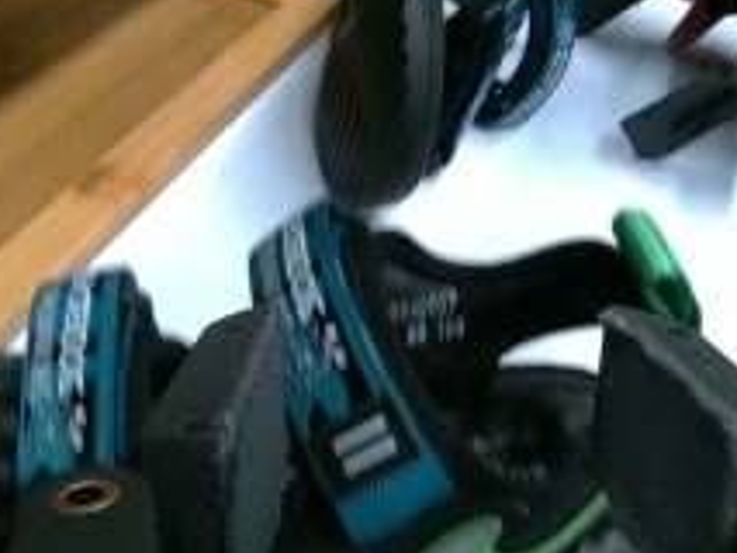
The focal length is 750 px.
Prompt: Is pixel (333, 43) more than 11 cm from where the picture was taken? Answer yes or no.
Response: yes

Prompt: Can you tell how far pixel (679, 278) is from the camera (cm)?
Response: 13.0 cm

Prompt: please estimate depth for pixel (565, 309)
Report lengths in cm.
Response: 16.6 cm

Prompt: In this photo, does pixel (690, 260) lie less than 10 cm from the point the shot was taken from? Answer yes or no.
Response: no

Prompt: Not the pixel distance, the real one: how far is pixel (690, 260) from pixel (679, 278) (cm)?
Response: 16.4 cm

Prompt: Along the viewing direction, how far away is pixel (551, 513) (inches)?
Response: 5.6 in

